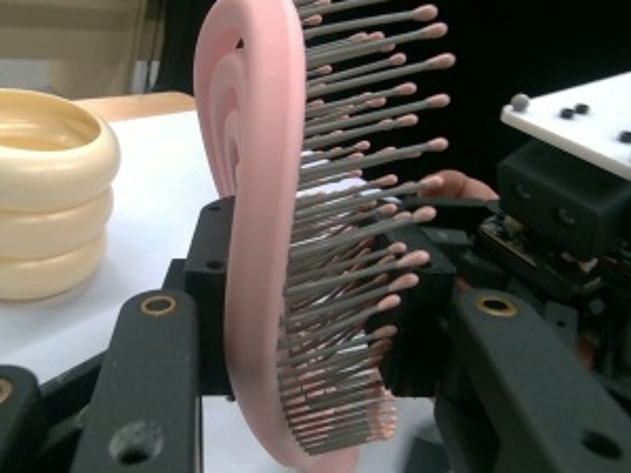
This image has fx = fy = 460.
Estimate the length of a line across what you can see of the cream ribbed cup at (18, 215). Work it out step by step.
True size: about 12.6 cm
Opposite edges: (18, 91), (18, 299)
Size in the image = 299 - 91 = 208 px
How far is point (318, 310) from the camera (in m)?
0.085
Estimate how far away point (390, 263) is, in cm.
8.3
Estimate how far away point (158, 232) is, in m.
0.372
